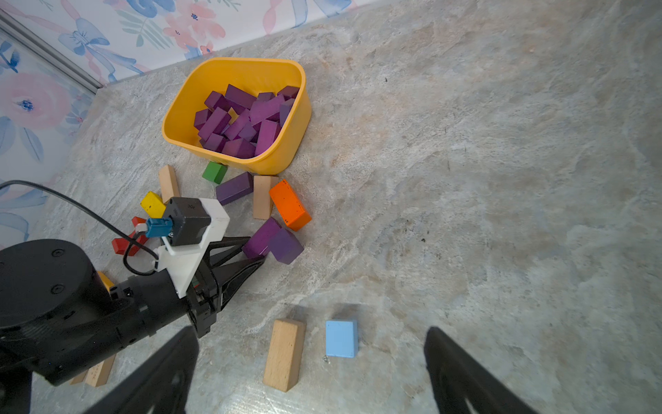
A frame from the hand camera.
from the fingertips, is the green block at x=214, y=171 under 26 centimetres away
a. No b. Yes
a
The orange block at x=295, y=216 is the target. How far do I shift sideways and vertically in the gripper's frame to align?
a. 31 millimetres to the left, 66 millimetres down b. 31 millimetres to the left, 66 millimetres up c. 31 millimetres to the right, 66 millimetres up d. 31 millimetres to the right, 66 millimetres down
a
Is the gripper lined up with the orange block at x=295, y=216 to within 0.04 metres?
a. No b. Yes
a
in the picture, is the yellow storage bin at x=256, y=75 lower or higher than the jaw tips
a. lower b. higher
b
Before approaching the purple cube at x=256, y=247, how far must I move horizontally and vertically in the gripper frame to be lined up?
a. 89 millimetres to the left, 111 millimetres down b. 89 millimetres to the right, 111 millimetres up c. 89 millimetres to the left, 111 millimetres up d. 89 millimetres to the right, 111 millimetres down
a
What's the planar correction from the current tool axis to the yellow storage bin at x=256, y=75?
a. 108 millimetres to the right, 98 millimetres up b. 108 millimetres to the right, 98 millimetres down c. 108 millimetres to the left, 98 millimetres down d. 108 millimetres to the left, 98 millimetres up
d
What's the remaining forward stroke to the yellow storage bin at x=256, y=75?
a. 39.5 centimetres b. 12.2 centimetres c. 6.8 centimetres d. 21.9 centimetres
a
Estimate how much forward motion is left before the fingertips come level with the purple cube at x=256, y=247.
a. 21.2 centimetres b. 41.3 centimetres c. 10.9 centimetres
a
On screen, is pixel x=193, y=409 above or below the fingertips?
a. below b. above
a
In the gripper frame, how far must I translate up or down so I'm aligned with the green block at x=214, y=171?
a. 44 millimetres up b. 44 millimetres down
b
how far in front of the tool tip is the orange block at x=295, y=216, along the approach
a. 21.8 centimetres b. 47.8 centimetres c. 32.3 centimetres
a
